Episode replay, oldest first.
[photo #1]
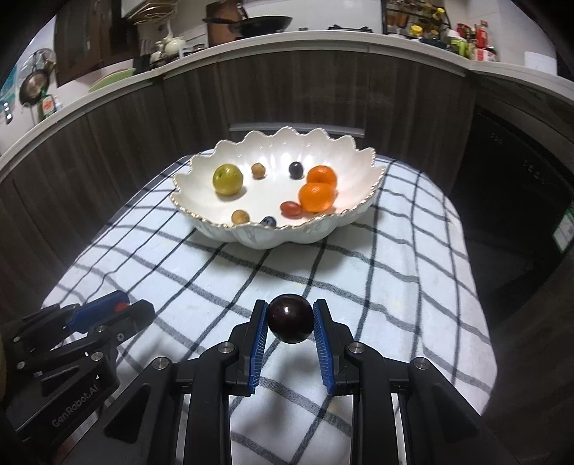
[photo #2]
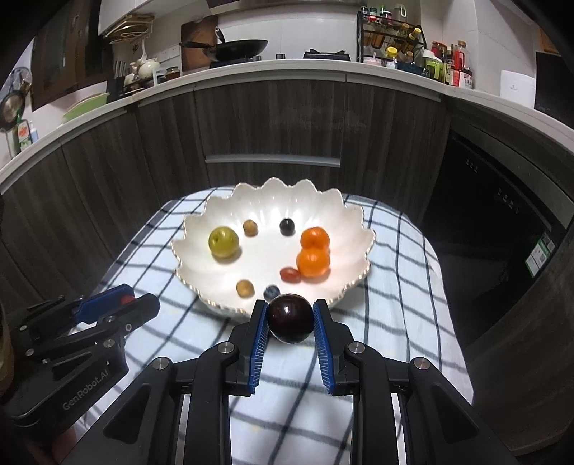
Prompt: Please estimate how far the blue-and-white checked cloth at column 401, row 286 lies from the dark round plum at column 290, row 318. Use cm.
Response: approx. 25.3 cm

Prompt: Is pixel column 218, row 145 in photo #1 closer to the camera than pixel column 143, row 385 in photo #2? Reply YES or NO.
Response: NO

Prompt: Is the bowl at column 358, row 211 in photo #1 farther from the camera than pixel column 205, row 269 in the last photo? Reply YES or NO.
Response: NO

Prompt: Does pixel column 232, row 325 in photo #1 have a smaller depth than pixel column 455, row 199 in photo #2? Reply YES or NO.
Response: YES

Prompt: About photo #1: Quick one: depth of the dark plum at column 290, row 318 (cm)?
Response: approx. 10.8 cm

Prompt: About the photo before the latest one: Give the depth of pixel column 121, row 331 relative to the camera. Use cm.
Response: approx. 9.6 cm

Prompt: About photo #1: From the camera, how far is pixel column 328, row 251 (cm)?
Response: approx. 24.9 cm

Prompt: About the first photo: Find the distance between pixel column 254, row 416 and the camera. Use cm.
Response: approx. 13.1 cm

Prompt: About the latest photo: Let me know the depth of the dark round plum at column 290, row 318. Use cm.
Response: approx. 10.7 cm

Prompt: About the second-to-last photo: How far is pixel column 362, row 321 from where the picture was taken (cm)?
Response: approx. 18.4 cm

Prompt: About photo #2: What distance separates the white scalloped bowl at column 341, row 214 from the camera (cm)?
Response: approx. 35.7 cm

